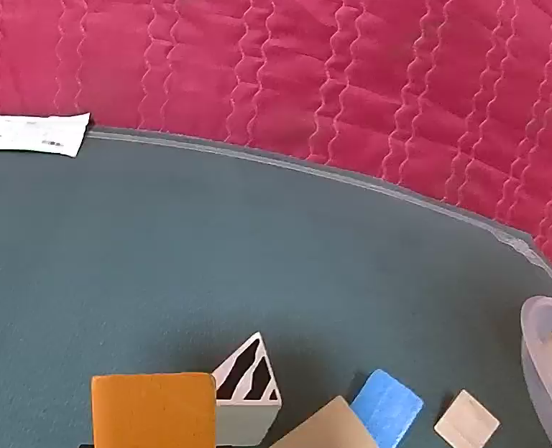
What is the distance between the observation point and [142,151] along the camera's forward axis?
16.77 inches

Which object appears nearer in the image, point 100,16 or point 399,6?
point 100,16

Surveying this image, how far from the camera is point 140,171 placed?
0.38 metres

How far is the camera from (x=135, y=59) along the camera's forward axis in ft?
1.50

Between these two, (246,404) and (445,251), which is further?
(445,251)

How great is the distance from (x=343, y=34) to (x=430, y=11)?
0.389ft

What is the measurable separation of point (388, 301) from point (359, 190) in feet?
0.70

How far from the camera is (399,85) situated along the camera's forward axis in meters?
0.52

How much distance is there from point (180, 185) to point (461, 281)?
0.27m

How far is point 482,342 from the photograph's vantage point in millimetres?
306

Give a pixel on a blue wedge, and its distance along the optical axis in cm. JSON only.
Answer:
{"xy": [388, 416], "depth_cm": 18.4}

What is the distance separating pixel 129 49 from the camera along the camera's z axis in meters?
0.45

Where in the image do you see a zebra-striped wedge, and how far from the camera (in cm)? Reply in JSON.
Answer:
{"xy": [248, 391], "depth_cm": 15.5}

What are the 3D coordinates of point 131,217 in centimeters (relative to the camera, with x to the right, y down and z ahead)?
(-10.2, -0.7, 30.6)

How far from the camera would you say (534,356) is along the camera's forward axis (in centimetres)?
24.9

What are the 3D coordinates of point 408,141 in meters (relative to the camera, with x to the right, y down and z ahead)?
(0.172, -0.111, 0.547)

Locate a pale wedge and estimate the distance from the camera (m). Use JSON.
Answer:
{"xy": [467, 423], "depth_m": 0.205}

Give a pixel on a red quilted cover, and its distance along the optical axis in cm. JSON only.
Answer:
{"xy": [230, 3], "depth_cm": 45.1}

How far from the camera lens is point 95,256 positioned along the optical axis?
0.829ft

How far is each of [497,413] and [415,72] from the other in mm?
403

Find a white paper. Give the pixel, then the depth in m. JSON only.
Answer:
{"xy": [18, 134], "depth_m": 0.391}

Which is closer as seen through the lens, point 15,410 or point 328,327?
point 15,410
